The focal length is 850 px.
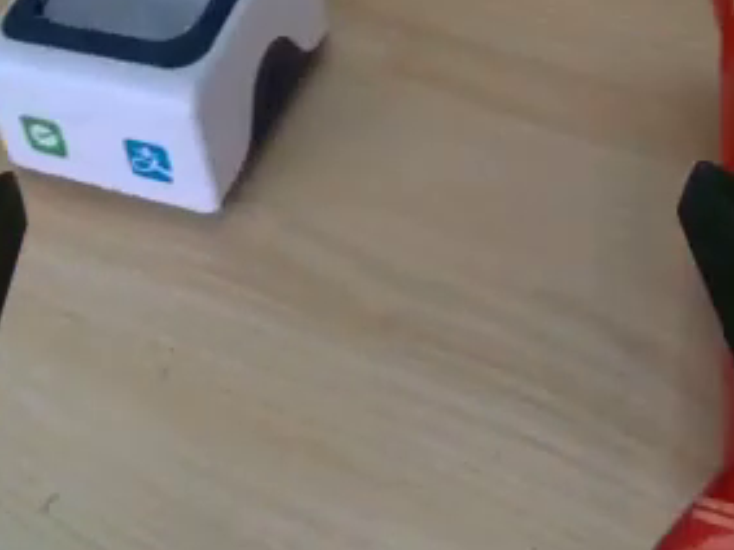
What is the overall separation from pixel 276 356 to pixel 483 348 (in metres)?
0.064

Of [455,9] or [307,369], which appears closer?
[307,369]

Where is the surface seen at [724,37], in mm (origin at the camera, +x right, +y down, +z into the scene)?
(114, -76, 277)

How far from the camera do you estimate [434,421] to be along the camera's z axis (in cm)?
25.2

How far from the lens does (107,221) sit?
29.9cm

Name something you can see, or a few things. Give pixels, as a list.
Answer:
- scanner (149, 40)

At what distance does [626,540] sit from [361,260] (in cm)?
11.6

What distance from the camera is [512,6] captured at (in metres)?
0.363

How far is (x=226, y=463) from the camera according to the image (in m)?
0.245

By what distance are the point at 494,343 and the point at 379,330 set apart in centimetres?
3.5

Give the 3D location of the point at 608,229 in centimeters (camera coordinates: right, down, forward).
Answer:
(8.0, -1.6, 29.1)

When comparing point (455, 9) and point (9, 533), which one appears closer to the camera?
point (9, 533)

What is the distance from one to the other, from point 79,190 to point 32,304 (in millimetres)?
52

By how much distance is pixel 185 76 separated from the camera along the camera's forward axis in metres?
0.262

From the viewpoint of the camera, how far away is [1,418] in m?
0.253

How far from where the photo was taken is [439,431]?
250mm

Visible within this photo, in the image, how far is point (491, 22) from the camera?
1.173ft
